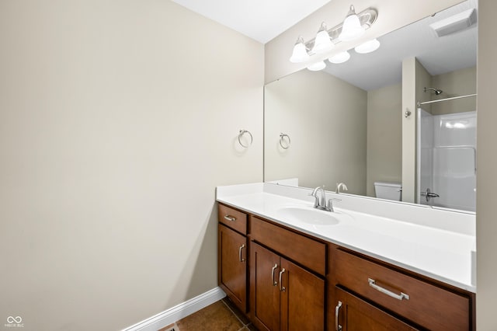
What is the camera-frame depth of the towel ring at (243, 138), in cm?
194.6
